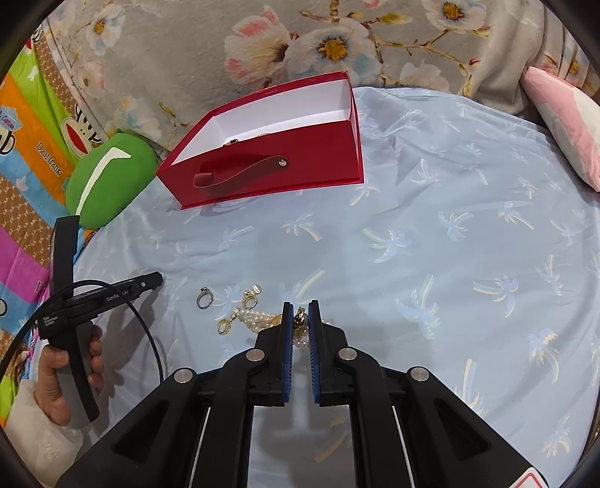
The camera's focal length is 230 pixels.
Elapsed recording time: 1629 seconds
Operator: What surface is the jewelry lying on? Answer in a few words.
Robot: A light blue patterned sheet
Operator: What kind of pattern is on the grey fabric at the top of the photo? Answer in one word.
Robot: Floral
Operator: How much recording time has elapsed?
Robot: The elapsed recording time is 1629 seconds.
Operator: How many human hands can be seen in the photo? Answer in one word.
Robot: One
Operator: For my depth test, please say which of the point at (x=425, y=198) and the point at (x=273, y=206) is the farther object.
Robot: point at (x=273, y=206)
